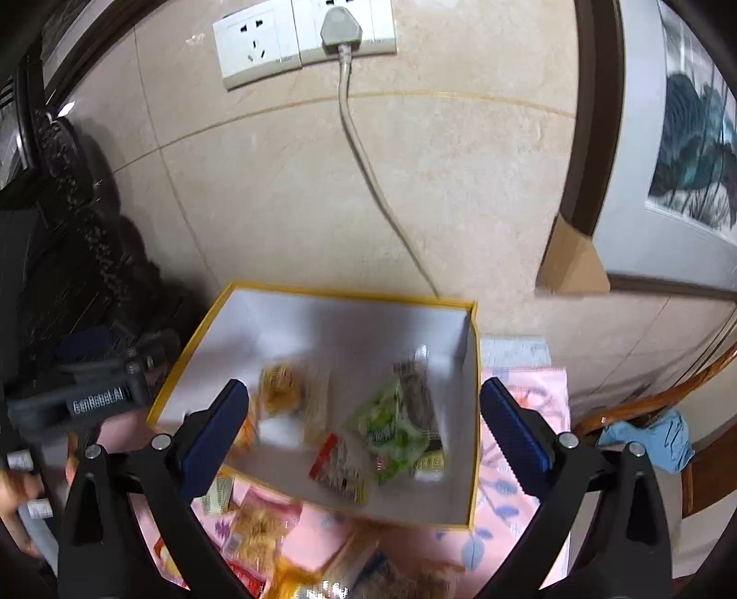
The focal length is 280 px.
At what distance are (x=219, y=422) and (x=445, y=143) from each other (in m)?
0.27

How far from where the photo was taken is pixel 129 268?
301mm

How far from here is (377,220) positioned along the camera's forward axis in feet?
0.99

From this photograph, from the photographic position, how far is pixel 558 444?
0.06 meters

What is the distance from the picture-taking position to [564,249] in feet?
0.80

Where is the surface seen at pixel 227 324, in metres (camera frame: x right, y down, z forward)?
(-0.193, 0.031, 0.360)

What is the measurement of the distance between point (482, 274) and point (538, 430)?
0.936ft

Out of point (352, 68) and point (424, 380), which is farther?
point (424, 380)

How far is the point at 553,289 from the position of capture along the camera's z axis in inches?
10.78

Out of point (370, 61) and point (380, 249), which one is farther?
point (380, 249)

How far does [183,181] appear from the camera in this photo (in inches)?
11.23

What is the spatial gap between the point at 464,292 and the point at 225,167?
1.102 ft

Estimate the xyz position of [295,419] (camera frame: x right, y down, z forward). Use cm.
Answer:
(-8.9, 15.0, 33.2)

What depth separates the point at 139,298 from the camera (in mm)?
347

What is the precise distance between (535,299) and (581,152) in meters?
0.22

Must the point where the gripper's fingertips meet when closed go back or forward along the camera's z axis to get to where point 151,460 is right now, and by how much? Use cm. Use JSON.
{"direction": "back", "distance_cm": 7.5}

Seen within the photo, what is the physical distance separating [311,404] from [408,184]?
27.6 cm

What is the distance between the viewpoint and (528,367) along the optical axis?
35.5 centimetres

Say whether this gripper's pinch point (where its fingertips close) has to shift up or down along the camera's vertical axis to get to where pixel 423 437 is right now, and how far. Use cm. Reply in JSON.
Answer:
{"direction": "down", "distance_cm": 10.7}

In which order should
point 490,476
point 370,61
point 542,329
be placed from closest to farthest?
point 370,61
point 490,476
point 542,329

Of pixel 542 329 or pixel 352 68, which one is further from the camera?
pixel 542 329

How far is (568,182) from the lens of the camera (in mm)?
217

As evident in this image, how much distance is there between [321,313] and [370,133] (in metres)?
0.22

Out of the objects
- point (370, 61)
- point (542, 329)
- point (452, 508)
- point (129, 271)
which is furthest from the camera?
point (542, 329)

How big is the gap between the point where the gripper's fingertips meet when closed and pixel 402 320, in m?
0.21

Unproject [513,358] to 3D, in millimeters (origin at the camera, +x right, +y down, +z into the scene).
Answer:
(218, 83, 371)

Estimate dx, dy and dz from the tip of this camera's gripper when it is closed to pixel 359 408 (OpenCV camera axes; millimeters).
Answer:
(-8, 96, 208)
